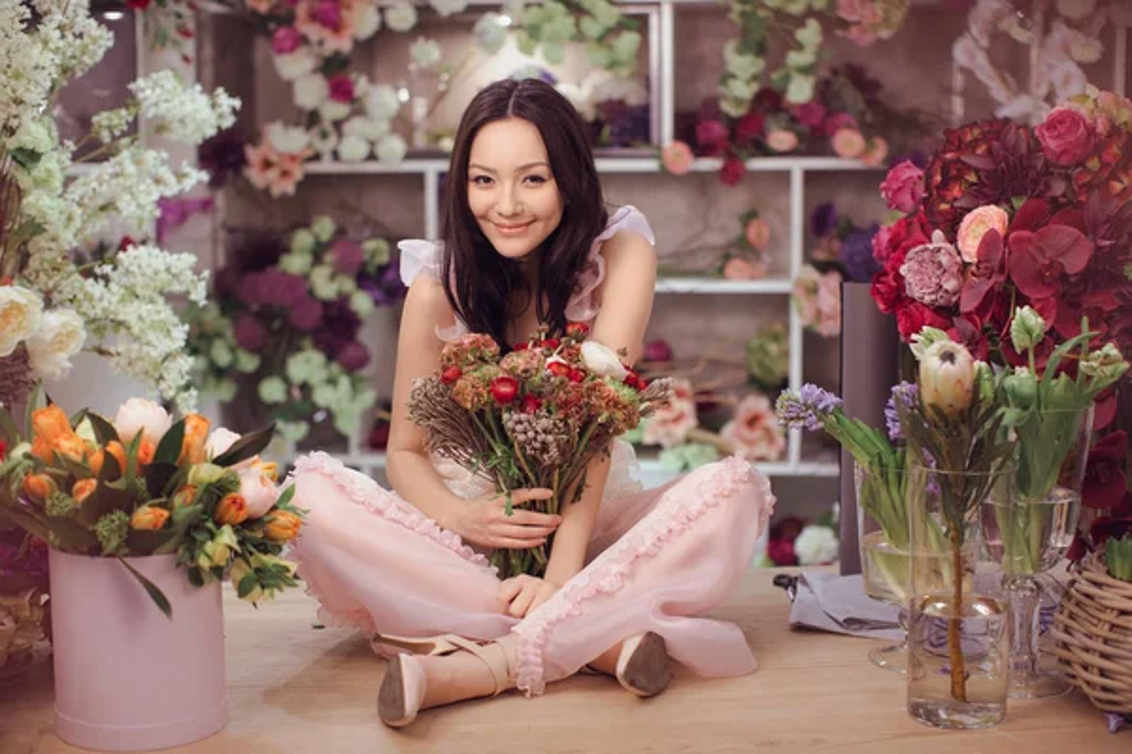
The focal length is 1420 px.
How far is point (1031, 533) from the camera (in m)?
1.91
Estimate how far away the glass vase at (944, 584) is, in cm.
184.8
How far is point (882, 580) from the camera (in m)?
2.03
